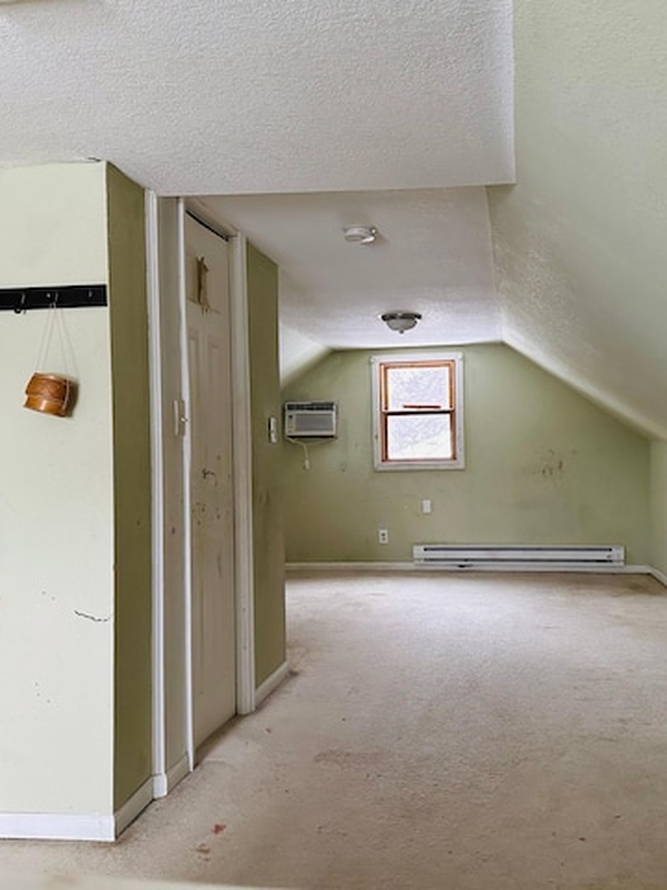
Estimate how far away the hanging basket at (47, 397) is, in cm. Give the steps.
Edge pixels: (25, 394), (76, 394)
Actual size ≈ 14.8 cm
Size in the image = 76 - 25 = 51 px
Focal length ≈ 760 px
Distance from the camera = focal length * actual size / size in the image = 760 * 14.8 / 51 = 220.5 cm
